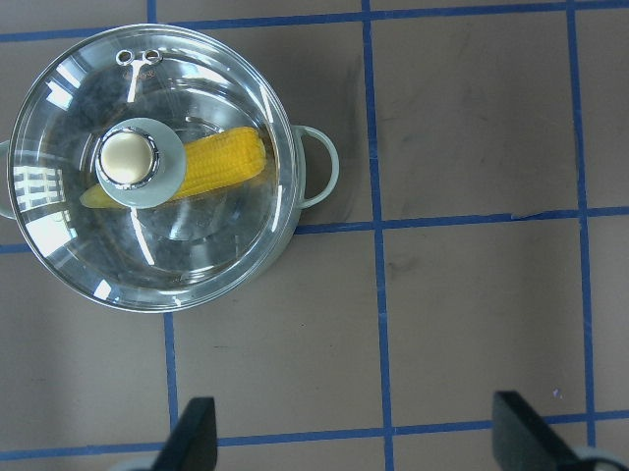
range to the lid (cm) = 32
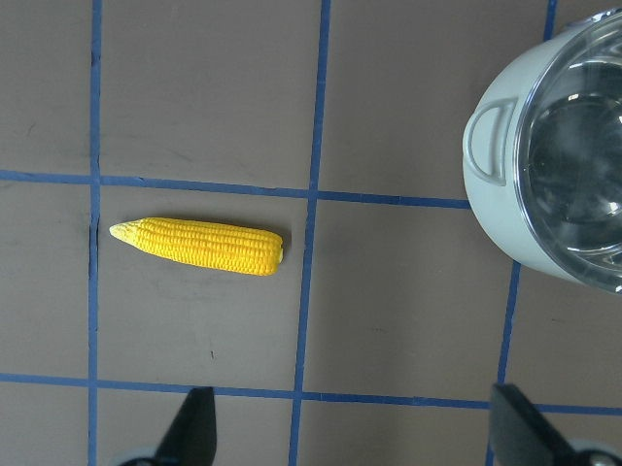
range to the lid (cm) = 46
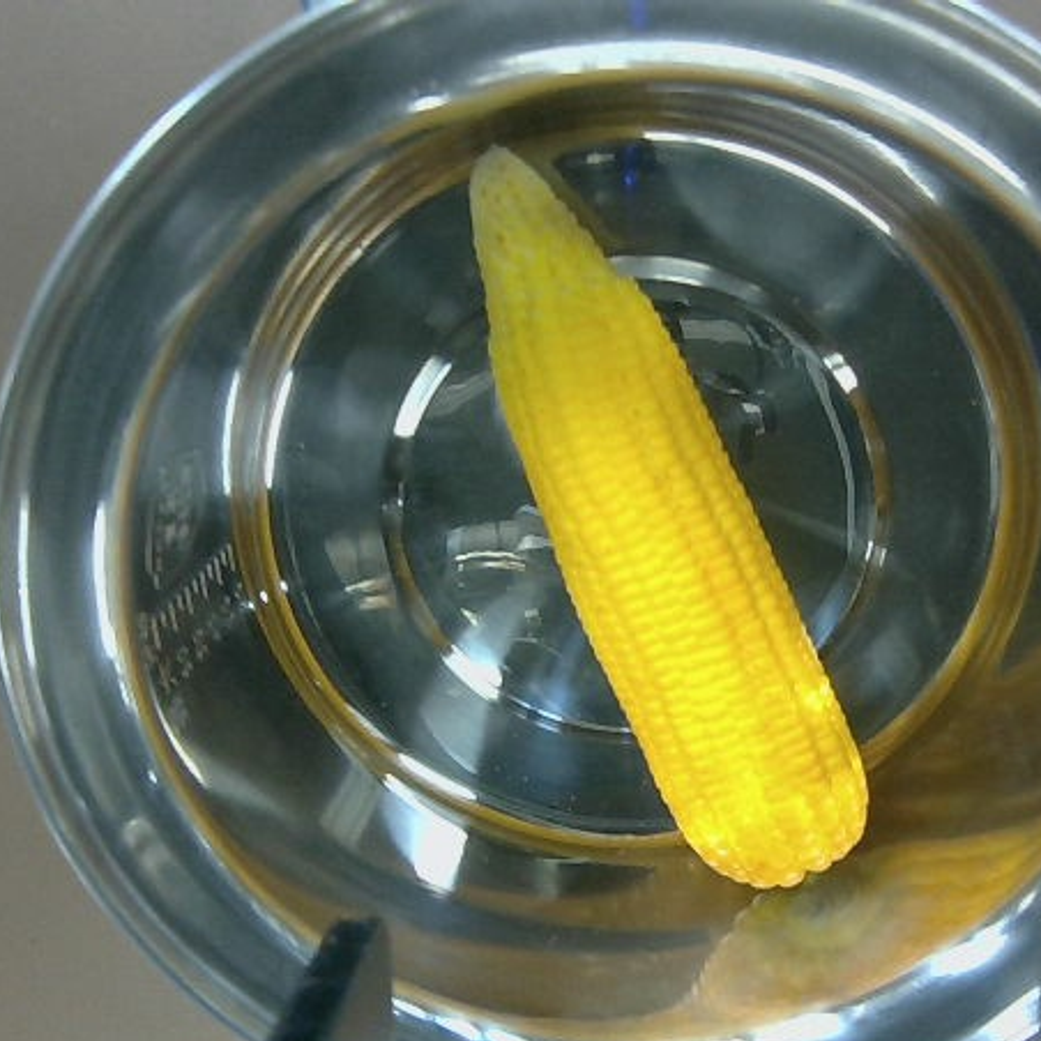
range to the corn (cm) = 23
